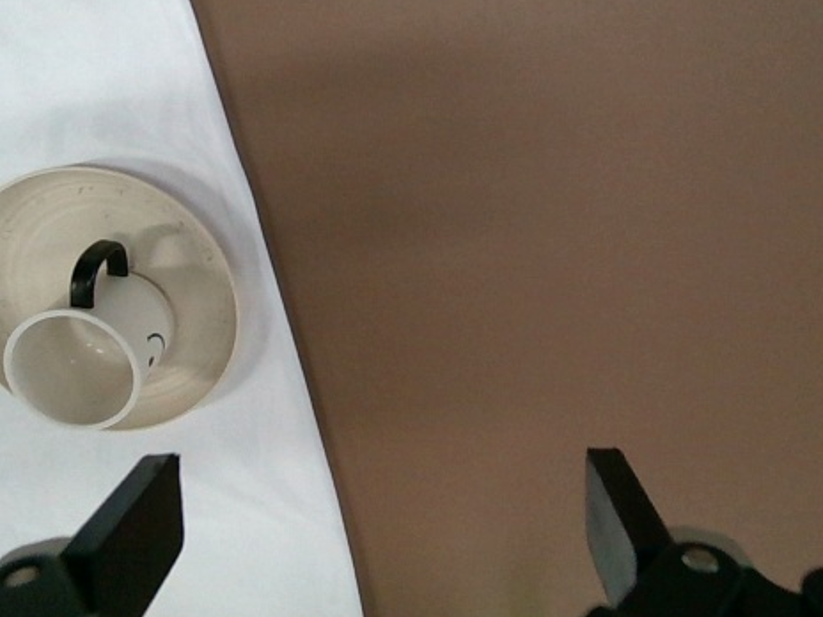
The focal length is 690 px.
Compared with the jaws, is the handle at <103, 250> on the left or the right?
left
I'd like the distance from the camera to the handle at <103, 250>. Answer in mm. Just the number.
492
